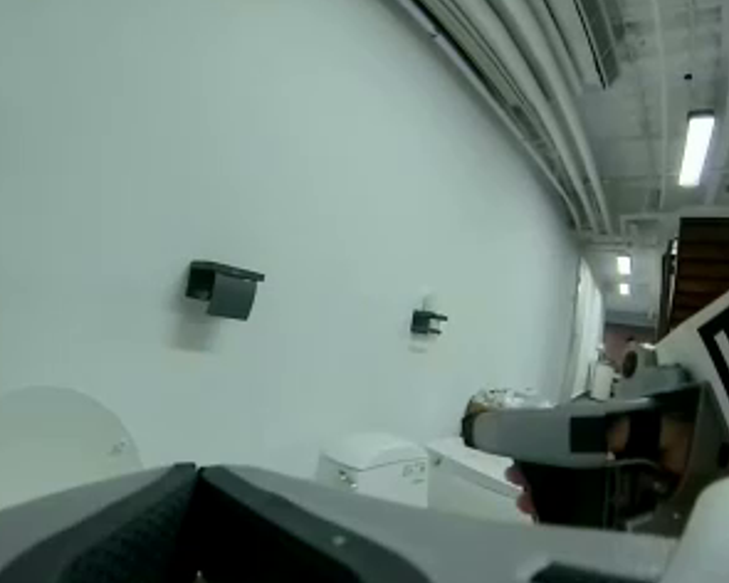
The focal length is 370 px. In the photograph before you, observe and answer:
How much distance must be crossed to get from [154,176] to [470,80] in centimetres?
202.8

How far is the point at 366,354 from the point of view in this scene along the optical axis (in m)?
1.538

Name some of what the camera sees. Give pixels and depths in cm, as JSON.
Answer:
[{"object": "lid", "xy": [30, 450], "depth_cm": 36.9}]

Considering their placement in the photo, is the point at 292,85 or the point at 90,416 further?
the point at 292,85

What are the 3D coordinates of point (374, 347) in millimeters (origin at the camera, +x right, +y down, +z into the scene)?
(44, 224, 1574)

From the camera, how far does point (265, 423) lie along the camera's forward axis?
113.6 cm

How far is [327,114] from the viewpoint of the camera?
1267 millimetres

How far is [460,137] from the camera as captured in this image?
216.6 centimetres

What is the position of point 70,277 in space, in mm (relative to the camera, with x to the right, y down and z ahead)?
(-618, -29, 625)

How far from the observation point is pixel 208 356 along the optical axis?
942mm

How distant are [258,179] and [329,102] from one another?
46.5 centimetres

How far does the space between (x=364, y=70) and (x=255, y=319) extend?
1.102 m

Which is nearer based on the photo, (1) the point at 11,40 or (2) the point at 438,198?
(1) the point at 11,40

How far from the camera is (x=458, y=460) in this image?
5.771 feet

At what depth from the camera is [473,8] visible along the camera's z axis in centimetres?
162.5

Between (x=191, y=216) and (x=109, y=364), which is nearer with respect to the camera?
(x=109, y=364)

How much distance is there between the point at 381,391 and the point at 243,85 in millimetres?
1305

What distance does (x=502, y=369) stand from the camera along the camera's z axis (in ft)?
9.922
